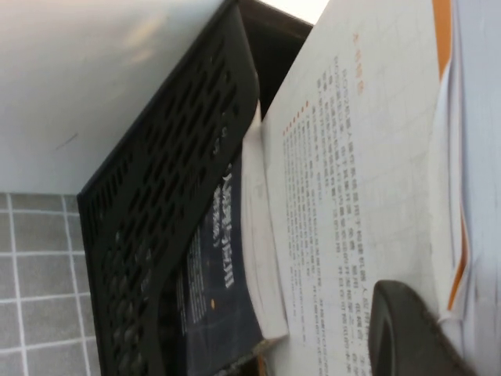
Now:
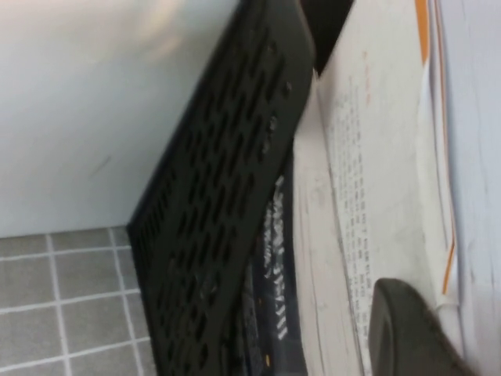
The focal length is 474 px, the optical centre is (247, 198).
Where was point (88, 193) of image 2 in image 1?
[51, 164]
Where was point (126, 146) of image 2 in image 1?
[92, 129]
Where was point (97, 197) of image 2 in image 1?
[58, 168]
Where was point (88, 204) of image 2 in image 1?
[49, 172]
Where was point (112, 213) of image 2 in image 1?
[68, 183]
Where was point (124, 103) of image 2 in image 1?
[98, 94]
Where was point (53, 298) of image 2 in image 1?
[10, 250]
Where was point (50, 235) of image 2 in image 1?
[10, 195]
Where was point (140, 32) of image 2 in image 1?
[123, 43]
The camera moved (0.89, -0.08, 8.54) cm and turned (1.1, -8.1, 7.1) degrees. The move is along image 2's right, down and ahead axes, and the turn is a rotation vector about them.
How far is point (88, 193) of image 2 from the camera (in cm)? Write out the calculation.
Same point in image 1: (51, 164)
Lens distortion: small
With the camera's turn undone = (51, 164) rotated by (-1.1, 8.1, -7.1) degrees = (124, 194)
Disparity in x = 124 - 88 = 36 px
Pixels from centre = 124 - 247 = -123 px
Depth = (focal length × move right - pixels from centre × move ahead) / disparity = (474 × 0.89 - (-123) × 8.54) / 36 = (421.86 - (-1050.42)) / 36 = 1472.28 / 36 = 40.9 cm
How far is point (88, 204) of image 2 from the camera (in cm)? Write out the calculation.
Same point in image 1: (49, 172)
Lens distortion: small
With the camera's turn undone = (49, 172) rotated by (-1.1, 8.1, -7.1) degrees = (123, 202)
Disparity in x = 123 - 88 = 35 px
Pixels from centre = 123 - 247 = -124 px
Depth = (focal length × move right - pixels from centre × move ahead) / disparity = (474 × 0.89 - (-124) × 8.54) / 35 = (421.86 - (-1058.96)) / 35 = 1480.82 / 35 = 42.3 cm
